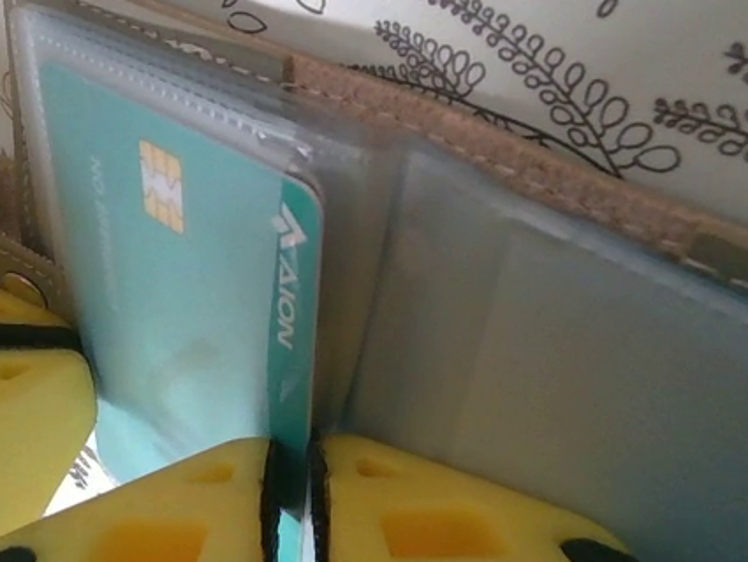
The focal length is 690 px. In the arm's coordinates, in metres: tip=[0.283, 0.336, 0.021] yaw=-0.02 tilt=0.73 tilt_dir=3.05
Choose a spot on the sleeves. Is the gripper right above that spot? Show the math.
Sleeves: pixel (562, 310)
Going straight down, the gripper lands at: (293, 465)
Gap right in the picture ≈ 0.031 m
Gap up in the picture ≈ 0.036 m
Picture right, in the arm's axes = (cos(yaw), sin(yaw)) = (cos(-0.02), sin(-0.02)) = (1.000, -0.020)
Picture up, in the arm's axes = (-sin(yaw), cos(yaw)) = (0.020, 1.000)
Move = gap right * picture right + gap up * picture up = 0.031 * (1.000, -0.020) + 0.036 * (0.020, 1.000) = (0.032, 0.035) m
Target = tip + move = (0.283, 0.336) + (0.032, 0.035) = (0.315, 0.371) m
Length of the move = sqrt(0.032^2 + 0.035^2) = 0.047 m
Lined up (within 0.02 m)? 0.047 >= 0.02, so no
